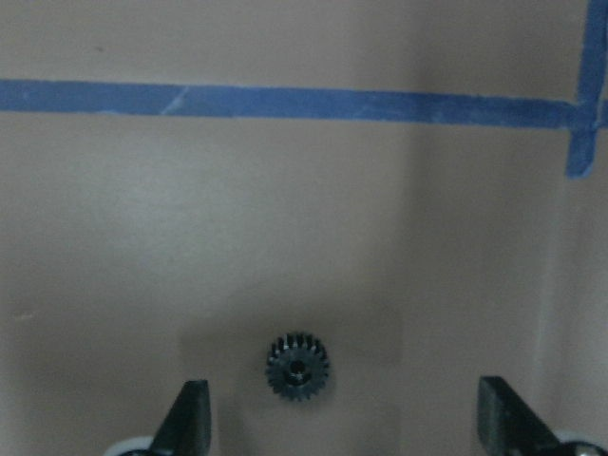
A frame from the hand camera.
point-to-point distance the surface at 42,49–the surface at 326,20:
0.09 metres.
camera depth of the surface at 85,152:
0.14 metres.
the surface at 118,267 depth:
0.14 metres.
